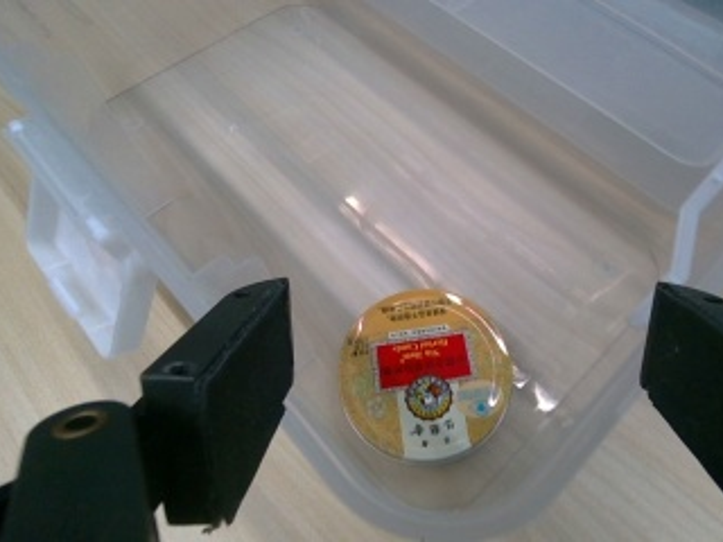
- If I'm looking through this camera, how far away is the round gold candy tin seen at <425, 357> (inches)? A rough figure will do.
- 8 inches.
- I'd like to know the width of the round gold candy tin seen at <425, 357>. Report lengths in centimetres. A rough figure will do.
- 7 centimetres.
